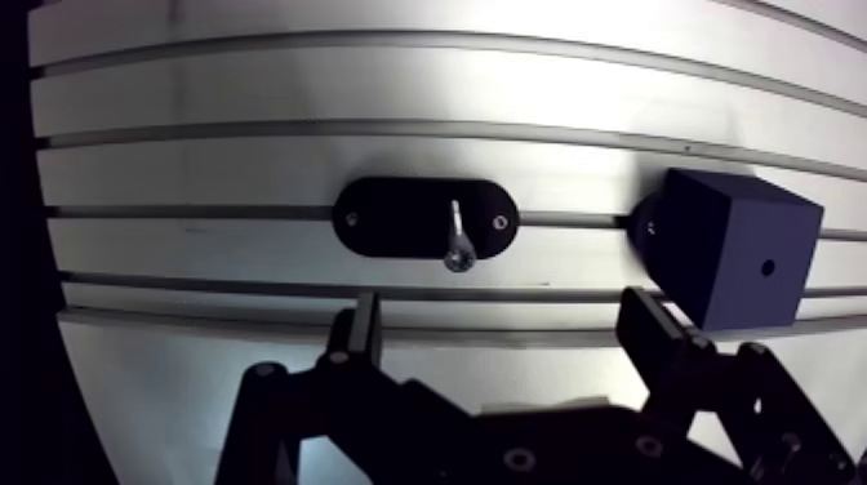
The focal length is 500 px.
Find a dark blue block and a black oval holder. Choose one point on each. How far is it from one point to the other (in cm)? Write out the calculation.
Dark blue block: at (723, 297), depth ≈ 22.4 cm
Black oval holder: at (386, 217), depth ≈ 26.5 cm
Difference across the image ≈ 18.3 cm
Depth difference = 26.5 − 22.4 = 4.1 cm
Straight-line distance = √(difference across the image² + depth difference²) = √(18.3² + 4.1²) = 18.8 cm
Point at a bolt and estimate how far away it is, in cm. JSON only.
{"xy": [456, 239], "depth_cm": 23.9}
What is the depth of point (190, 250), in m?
0.29
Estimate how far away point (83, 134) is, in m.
0.27
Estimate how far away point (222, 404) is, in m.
0.32
